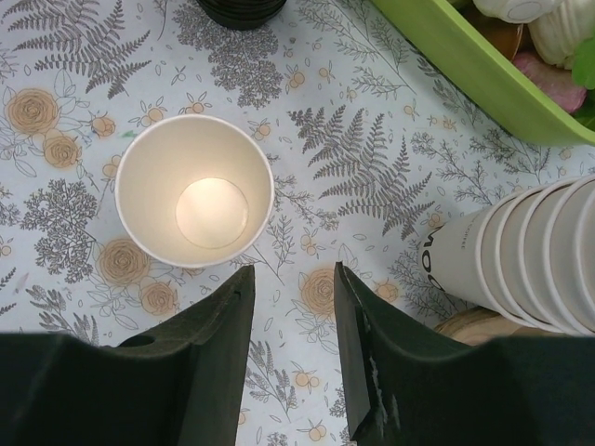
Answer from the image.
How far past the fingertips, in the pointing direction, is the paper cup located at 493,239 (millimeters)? 53 millimeters
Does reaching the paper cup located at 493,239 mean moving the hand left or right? Right
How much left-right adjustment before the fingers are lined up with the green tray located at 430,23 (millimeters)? Right by 110 millimeters
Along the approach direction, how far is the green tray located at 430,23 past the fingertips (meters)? 0.240 meters
